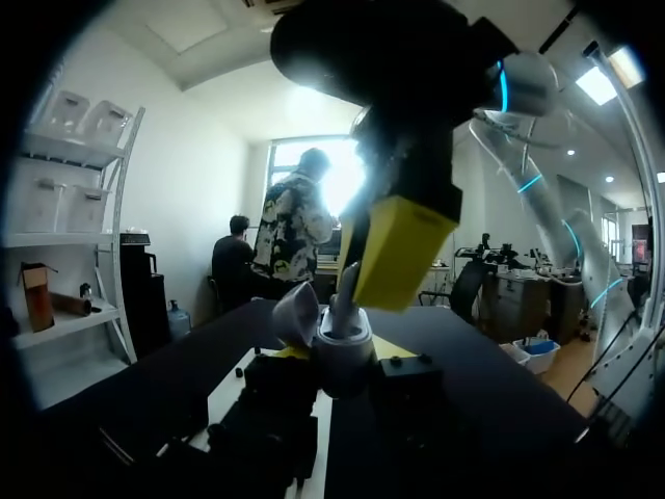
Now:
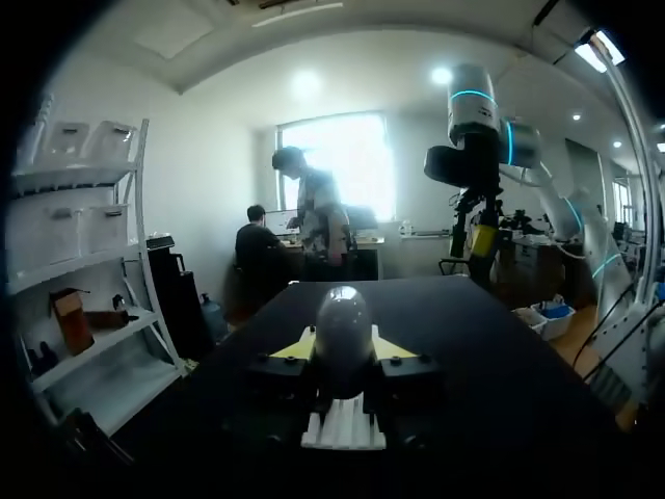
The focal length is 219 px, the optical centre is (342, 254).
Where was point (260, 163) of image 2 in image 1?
[249, 176]
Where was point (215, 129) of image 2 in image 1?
[210, 134]
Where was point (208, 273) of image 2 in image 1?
[181, 281]
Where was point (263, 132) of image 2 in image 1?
[257, 145]
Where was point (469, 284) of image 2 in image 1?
[451, 314]
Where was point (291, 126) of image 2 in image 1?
[285, 142]
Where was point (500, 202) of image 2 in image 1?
[487, 235]
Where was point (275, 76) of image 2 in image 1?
[276, 88]
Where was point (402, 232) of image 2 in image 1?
hidden
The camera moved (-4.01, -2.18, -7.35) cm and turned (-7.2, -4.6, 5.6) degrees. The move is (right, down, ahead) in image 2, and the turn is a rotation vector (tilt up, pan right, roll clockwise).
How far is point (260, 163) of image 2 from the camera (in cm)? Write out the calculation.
Same point in image 1: (249, 176)
Lens distortion: too large to triangulate
Estimated depth ≈ 292.0 cm
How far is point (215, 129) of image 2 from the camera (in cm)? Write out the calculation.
Same point in image 1: (210, 134)
Lens distortion: too large to triangulate
Estimated depth ≈ 189.6 cm
